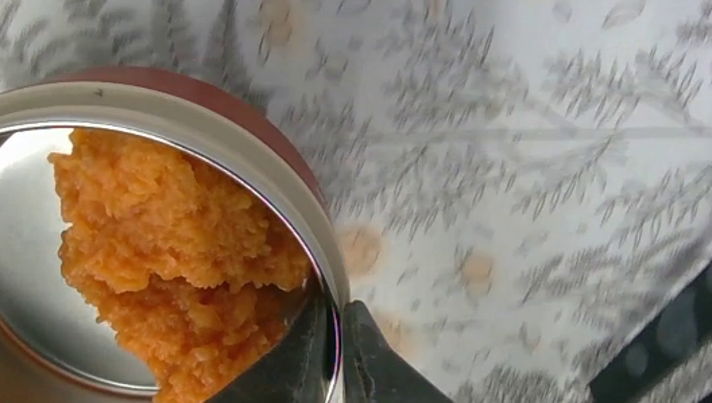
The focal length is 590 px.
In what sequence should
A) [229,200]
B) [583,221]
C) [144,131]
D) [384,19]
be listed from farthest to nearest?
1. [583,221]
2. [384,19]
3. [229,200]
4. [144,131]

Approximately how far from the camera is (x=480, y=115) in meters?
0.189

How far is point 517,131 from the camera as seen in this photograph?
191 mm

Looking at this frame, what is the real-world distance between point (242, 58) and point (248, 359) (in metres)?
0.093

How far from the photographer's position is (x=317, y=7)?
17.9cm

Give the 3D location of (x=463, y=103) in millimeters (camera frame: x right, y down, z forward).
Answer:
(34, -31, 188)

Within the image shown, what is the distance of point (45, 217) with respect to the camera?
156 millimetres

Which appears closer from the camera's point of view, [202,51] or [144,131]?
[144,131]

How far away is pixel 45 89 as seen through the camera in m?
0.122

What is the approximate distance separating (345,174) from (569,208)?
0.076 meters

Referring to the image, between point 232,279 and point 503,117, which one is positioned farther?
point 503,117

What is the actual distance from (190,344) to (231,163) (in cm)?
5.4

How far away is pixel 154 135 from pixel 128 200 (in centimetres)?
2.8

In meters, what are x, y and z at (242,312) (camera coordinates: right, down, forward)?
(-0.029, 0.028, 0.147)

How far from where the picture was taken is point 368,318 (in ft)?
0.408

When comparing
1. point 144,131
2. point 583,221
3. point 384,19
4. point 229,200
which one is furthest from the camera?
point 583,221

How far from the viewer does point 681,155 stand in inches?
7.58

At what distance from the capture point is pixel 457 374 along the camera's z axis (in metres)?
0.223

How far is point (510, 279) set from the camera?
0.209m

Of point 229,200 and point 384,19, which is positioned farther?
point 384,19

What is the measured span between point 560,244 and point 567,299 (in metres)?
0.022

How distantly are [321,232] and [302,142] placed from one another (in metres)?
0.069

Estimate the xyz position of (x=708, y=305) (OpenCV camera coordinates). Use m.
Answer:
(0.112, 0.033, 0.186)
